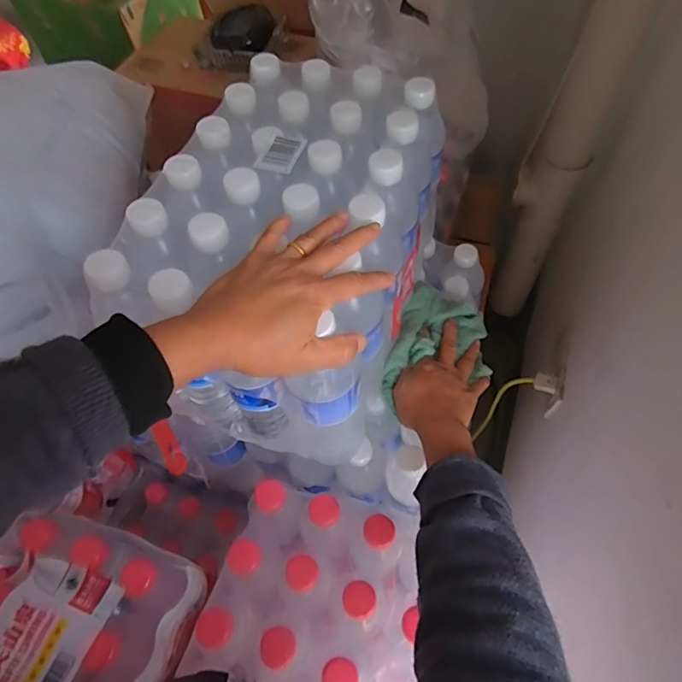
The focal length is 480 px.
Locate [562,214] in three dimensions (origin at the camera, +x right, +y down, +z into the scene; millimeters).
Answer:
(560, -321, 1203)

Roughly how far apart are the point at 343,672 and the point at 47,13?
1635 mm

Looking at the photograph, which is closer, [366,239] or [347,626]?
[366,239]

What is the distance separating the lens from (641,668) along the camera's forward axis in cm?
49.6

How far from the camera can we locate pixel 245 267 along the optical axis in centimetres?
33.5

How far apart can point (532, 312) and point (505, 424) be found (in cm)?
38.5

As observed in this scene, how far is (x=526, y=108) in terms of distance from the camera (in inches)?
43.18

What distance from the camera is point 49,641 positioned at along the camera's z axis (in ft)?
1.40

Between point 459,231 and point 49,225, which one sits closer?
point 49,225

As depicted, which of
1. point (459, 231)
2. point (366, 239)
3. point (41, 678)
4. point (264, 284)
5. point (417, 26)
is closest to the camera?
point (264, 284)

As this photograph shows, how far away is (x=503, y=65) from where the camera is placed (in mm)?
1062

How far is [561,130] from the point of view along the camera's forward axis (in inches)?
39.32

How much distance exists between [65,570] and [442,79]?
2.551ft

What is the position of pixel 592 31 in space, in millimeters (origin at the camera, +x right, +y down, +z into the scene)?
(446, -549, 845)

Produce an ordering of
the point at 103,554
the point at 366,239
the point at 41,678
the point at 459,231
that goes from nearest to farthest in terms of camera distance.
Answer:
1. the point at 366,239
2. the point at 41,678
3. the point at 103,554
4. the point at 459,231

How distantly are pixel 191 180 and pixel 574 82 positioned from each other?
83.3 cm

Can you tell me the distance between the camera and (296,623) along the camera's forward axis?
1.644 feet

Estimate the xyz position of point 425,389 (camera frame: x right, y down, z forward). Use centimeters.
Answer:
(8.8, 5.0, 49.7)

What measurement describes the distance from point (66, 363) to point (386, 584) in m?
0.42

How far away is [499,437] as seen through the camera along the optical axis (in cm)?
143.1

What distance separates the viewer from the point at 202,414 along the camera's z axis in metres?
0.55

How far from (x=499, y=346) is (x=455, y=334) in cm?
115.0

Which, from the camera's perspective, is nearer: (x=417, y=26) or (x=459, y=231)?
(x=417, y=26)
